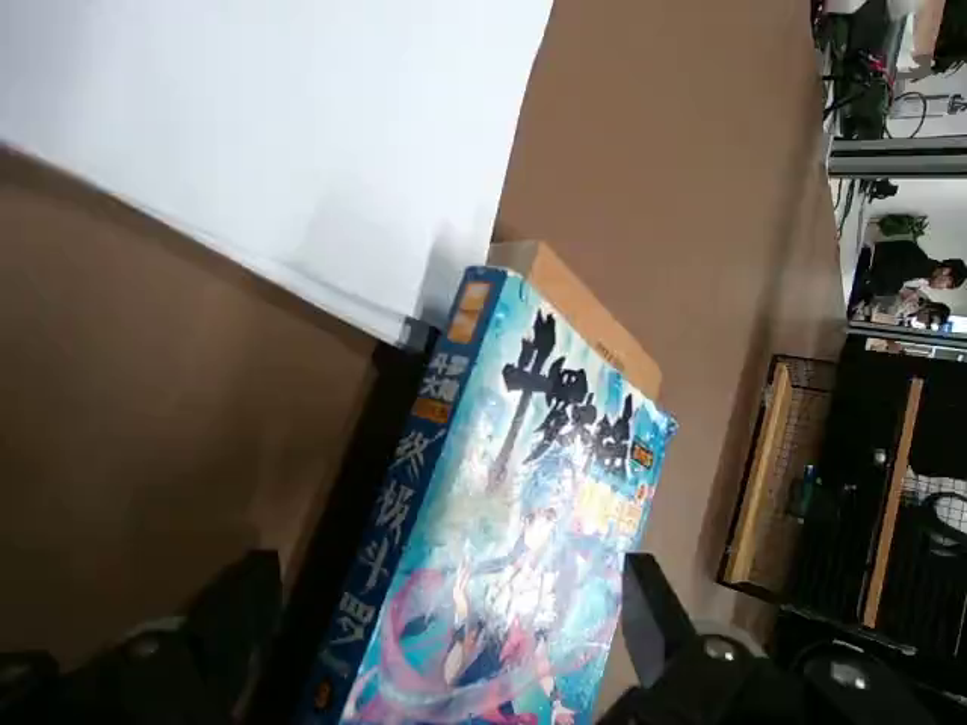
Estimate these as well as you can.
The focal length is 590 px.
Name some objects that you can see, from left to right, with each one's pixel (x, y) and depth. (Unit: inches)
- white paper sheet: [352, 156], 5.8 in
- brown cardboard box: [537, 262], 7.8 in
- wooden plank: [739, 567], 29.1 in
- wooden plank: [877, 582], 25.0 in

